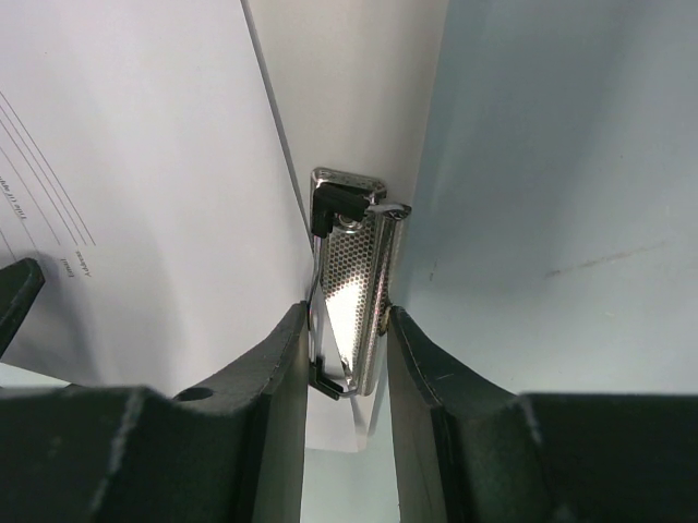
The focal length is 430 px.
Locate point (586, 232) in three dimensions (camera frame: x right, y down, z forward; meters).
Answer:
(0.069, -0.009, 0.126)

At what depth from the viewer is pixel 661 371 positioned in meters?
0.137

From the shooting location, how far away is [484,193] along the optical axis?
13.3cm

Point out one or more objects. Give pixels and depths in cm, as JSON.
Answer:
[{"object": "folder", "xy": [360, 88], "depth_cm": 12.1}, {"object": "perforated metal clip", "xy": [354, 274], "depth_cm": 14.0}]

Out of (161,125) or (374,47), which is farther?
(161,125)

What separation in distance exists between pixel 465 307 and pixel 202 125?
0.371 ft

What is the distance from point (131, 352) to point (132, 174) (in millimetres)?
107

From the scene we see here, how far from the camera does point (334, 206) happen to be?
0.130 meters

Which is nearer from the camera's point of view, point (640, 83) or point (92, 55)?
point (640, 83)

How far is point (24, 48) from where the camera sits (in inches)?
5.80

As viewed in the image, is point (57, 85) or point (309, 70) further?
point (57, 85)

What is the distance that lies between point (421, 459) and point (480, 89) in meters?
0.098

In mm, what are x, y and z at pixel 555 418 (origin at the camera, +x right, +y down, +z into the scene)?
(15, 12, 32)

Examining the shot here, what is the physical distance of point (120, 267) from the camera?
0.191 m

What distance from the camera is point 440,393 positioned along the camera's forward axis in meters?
0.073

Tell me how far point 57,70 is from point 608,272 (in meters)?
0.196

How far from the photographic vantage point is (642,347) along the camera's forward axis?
136mm

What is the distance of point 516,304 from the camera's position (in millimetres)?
148
